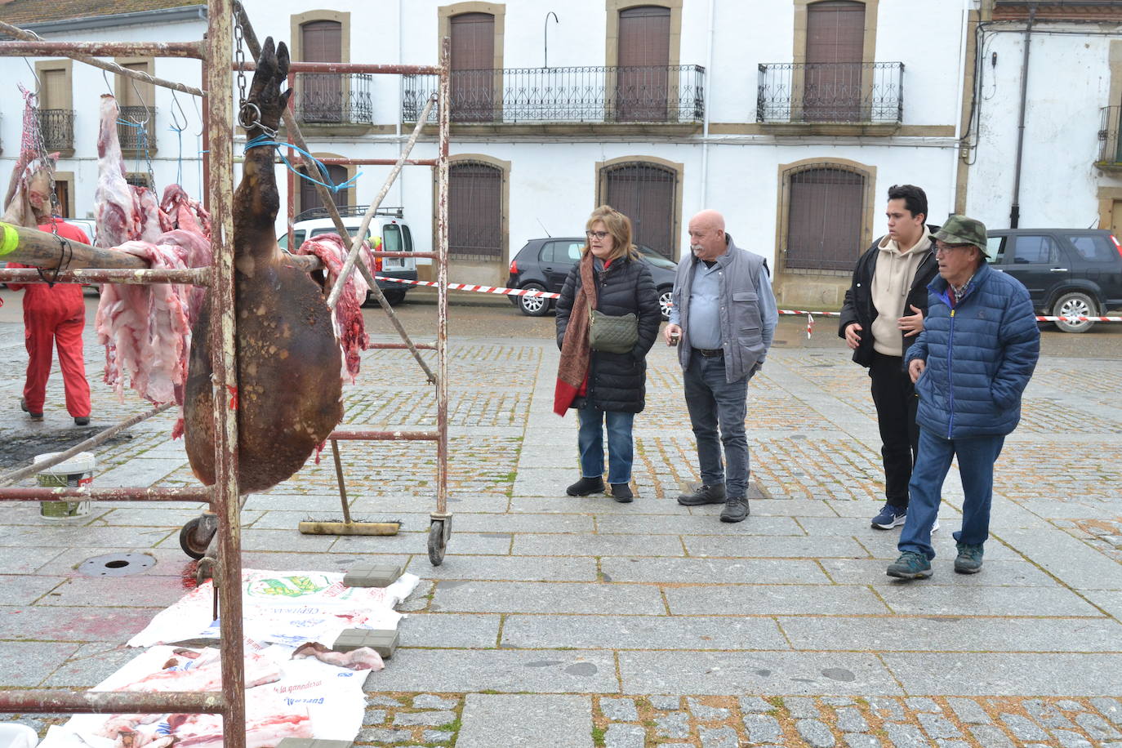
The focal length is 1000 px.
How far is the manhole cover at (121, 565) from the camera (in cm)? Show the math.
Edges: (79, 565), (155, 563)
Actual size ≈ 35.6 cm
Size in pixels = √((155 − 79)² + (565 − 563)²) = 76 px
Depth = focal length × actual size ÷ size in pixels = 1000 × 35.6 ÷ 76 = 468.4 cm
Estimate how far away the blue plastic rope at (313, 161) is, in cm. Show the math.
Edges: (250, 139), (350, 188)
Actual size ≈ 27.9 cm
Size in pixels = √((350 − 250)² + (188 − 139)²) = 111 px
Depth = focal length × actual size ÷ size in pixels = 1000 × 27.9 ÷ 111 = 251.4 cm
